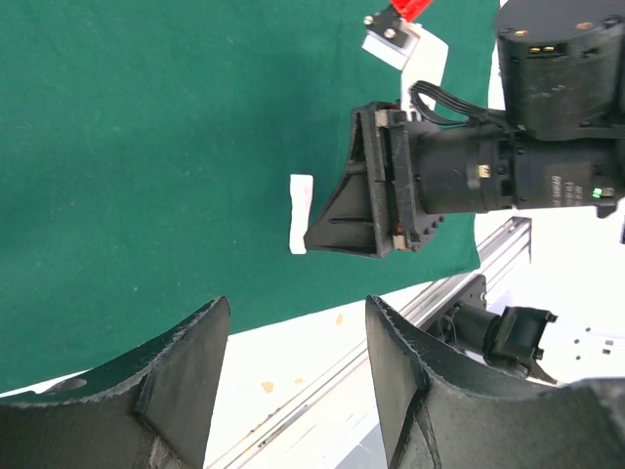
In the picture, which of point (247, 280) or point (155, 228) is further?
point (247, 280)

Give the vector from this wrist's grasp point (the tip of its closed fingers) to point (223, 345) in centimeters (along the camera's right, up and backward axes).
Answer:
(-2.6, -1.4, 1.4)

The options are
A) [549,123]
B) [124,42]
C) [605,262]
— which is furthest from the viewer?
[605,262]

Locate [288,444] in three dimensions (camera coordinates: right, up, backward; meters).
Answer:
(-0.031, -0.211, -0.387)

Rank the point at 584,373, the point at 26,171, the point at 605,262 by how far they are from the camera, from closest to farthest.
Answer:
1. the point at 26,171
2. the point at 584,373
3. the point at 605,262

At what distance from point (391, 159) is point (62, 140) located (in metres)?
0.199

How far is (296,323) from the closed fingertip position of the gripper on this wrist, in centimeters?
22.7

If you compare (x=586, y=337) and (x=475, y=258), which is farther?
(x=475, y=258)

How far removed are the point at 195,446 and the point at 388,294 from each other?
375 millimetres

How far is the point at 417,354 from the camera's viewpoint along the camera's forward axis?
88 millimetres

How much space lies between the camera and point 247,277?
31.9cm

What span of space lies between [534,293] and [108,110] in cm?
80.9

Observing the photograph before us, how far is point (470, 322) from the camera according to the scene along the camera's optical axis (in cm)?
52.4

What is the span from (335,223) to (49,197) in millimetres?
183

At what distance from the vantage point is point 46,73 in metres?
0.208

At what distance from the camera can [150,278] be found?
0.871 ft

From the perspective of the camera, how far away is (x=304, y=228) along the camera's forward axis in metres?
0.350

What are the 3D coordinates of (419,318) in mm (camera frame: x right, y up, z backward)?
(137, -109, -517)

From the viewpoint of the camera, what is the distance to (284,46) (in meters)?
0.305

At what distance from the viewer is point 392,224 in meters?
0.260

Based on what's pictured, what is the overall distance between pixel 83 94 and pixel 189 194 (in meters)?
0.088

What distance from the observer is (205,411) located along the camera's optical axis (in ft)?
0.365

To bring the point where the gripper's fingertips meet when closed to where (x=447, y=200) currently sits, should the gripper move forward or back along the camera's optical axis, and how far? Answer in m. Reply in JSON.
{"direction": "forward", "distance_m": 0.089}

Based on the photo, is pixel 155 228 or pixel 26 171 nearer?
pixel 26 171

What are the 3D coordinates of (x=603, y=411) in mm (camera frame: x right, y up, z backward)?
(25, -15, -33)

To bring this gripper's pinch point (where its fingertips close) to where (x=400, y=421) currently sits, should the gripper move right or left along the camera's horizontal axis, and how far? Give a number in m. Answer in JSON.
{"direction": "right", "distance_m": 0.028}

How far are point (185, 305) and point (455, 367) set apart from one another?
24.5cm
